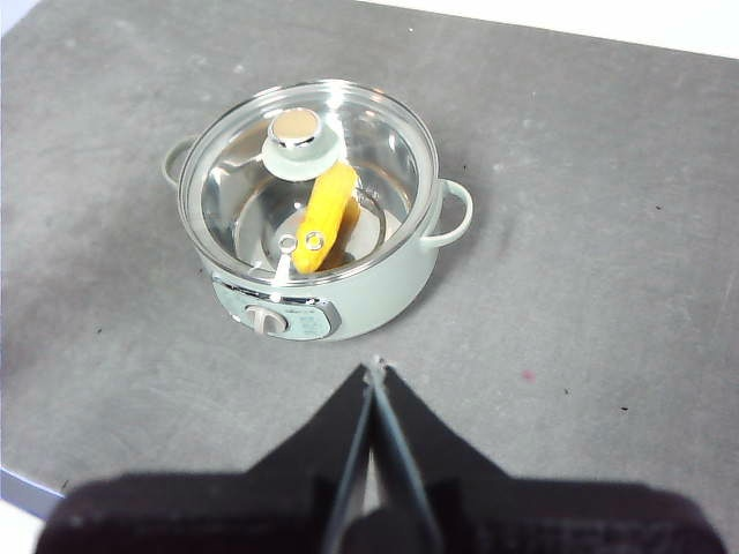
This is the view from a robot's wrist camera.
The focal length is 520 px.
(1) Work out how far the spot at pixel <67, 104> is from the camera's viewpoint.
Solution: 29.5 in.
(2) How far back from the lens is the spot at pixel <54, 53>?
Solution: 31.9 in.
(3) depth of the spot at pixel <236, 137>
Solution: 20.3 in.
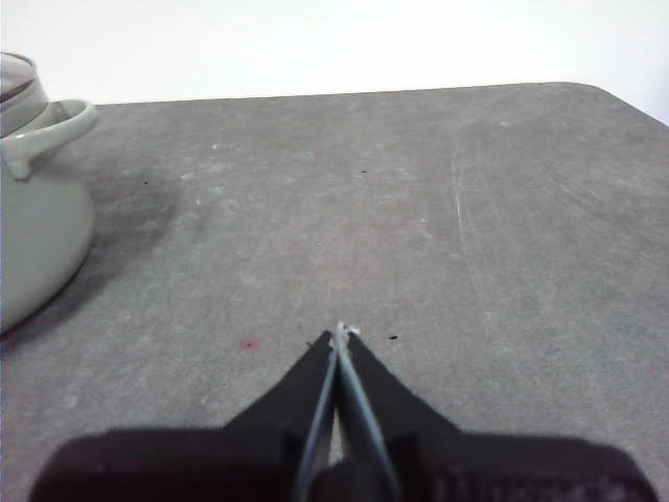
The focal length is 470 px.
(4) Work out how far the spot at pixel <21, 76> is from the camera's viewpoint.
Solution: 11.6 in.
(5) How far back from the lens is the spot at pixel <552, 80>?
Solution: 28.1 in.
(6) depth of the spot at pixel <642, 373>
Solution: 10.3 in.
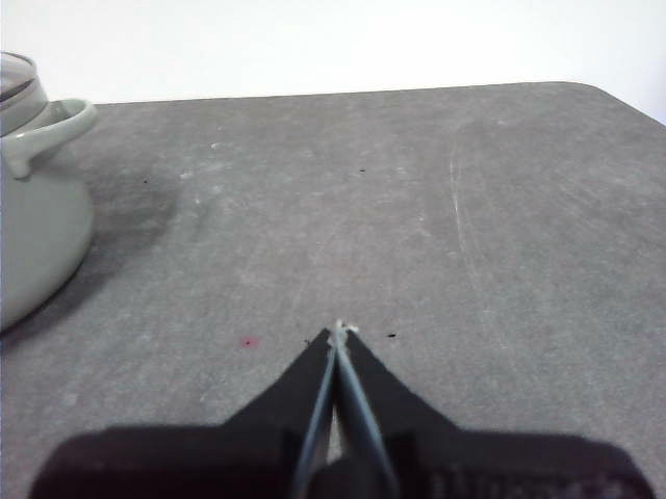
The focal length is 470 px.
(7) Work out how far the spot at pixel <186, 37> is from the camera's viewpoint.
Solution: 26.0 in.
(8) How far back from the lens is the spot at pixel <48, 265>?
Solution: 11.7 in.
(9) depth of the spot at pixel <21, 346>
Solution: 11.5 in.
